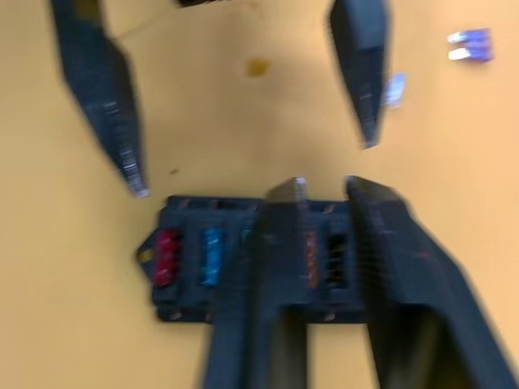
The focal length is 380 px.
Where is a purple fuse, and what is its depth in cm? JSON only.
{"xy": [470, 45], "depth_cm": 20.4}
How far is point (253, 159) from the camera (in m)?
0.180
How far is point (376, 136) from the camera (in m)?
0.125
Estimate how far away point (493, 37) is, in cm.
20.7
